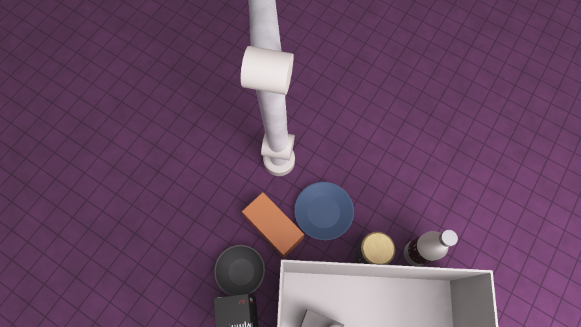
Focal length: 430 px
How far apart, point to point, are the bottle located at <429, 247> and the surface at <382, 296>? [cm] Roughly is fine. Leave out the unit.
20

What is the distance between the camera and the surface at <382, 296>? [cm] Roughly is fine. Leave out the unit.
100

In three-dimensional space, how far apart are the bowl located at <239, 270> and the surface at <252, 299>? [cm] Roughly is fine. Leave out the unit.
13

